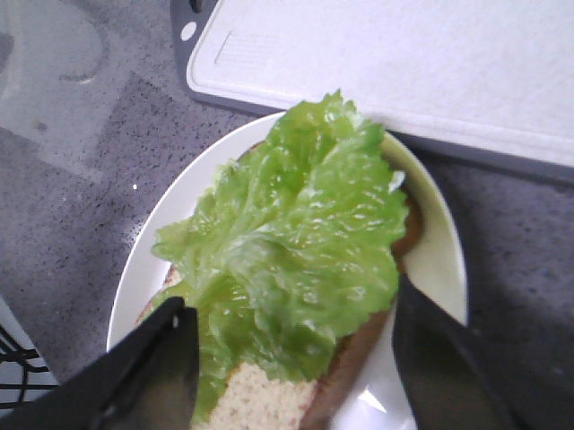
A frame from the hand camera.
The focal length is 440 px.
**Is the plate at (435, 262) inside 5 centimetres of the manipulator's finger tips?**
no

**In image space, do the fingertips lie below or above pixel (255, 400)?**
above

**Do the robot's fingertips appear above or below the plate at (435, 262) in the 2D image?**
below

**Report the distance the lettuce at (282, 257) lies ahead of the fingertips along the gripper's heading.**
0.04 metres

